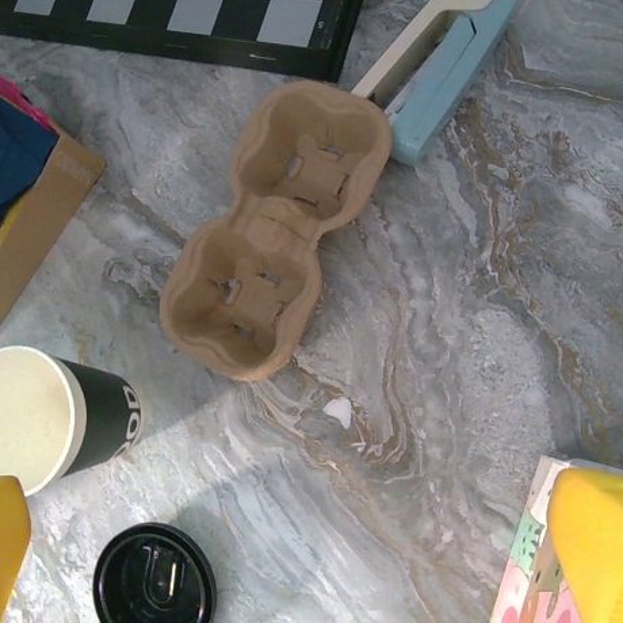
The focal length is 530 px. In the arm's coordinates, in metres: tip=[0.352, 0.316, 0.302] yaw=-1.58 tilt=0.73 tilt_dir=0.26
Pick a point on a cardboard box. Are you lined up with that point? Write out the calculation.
Cardboard box: at (11, 263)
Going straight down, the gripper lands at: (387, 452)
Error right in the picture ≈ -0.286 m
Error up in the picture ≈ 0.151 m
Picture right, in the arm's axes = (cos(yaw), sin(yaw)) = (cos(-1.58), sin(-1.58)) = (-0.009, -1.000)
Picture up, in the arm's axes = (-sin(yaw), cos(yaw)) = (1.000, -0.009)
Move = error right × picture right + error up × picture up = -0.286 × (-0.009, -1.000) + 0.151 × (1.000, -0.009) = (0.154, 0.285) m
Target = tip + move = (0.352, 0.316) + (0.154, 0.285) = (0.506, 0.601) m
Length of the move = √(0.154² + 0.285²) = 0.324 m
Lined up (within 0.02 m)? 0.324 ≥ 0.02, so no
